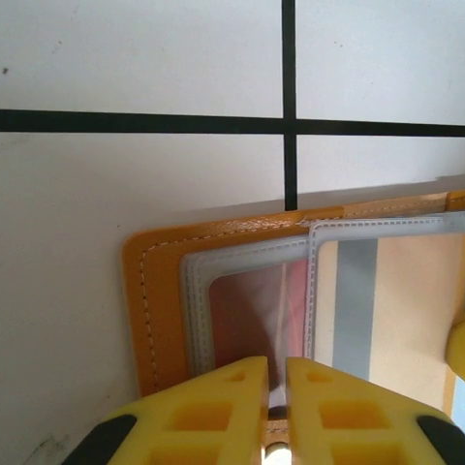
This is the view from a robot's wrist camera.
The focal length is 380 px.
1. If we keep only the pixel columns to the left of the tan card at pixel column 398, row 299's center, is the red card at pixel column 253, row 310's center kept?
yes
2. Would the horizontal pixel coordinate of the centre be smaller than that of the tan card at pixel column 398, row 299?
yes
